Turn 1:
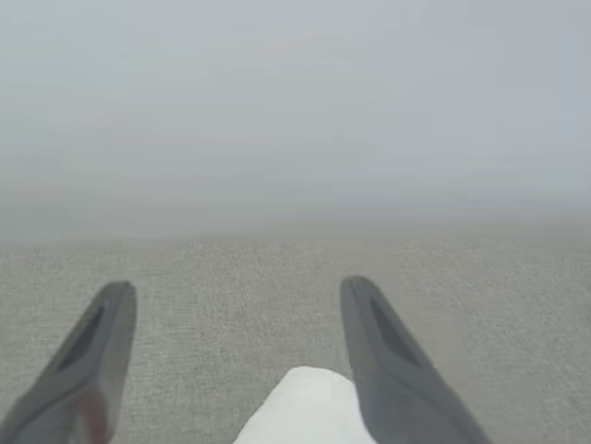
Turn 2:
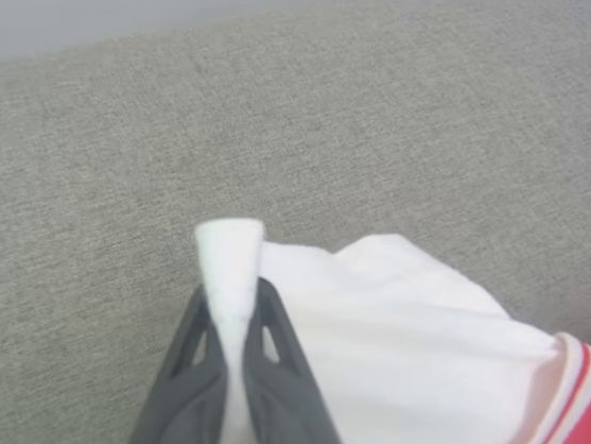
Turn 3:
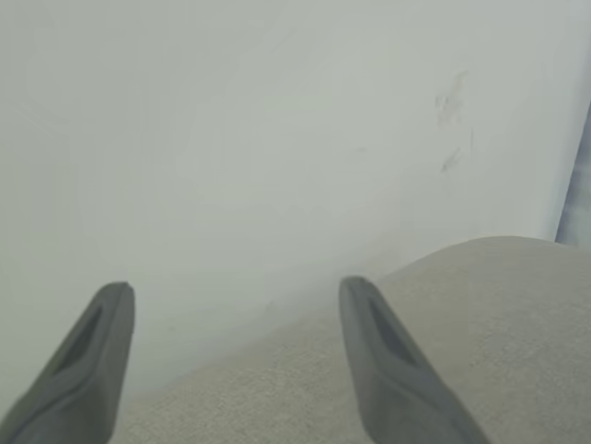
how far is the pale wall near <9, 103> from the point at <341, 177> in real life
36.2 centimeters.
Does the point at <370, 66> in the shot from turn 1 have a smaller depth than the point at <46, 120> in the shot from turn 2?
Nope.
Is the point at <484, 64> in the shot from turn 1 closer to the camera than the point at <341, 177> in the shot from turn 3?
Yep.
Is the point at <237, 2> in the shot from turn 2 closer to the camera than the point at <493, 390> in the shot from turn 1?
Nope.
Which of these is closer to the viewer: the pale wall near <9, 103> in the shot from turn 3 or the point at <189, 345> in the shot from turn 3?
The pale wall near <9, 103> in the shot from turn 3.
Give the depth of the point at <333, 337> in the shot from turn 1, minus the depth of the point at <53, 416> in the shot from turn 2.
15.4 centimeters.
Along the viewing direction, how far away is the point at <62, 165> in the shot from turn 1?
44.9 centimeters.
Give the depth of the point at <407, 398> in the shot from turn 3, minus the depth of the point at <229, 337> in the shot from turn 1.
-22.8 centimeters.
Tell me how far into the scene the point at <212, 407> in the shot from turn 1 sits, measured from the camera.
26.5 centimeters.
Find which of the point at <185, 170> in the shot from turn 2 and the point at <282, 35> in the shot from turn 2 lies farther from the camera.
The point at <282, 35> in the shot from turn 2.
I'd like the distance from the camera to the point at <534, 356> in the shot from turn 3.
34.7 centimeters.
